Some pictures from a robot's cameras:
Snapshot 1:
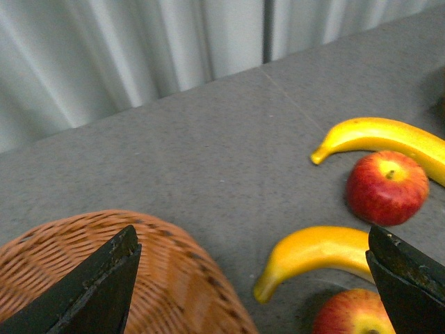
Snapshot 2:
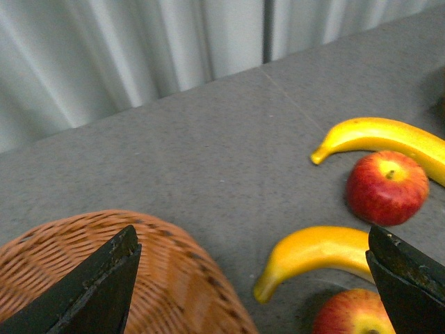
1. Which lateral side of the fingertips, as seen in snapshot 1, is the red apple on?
Right.
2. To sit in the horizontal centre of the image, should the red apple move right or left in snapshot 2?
Left.
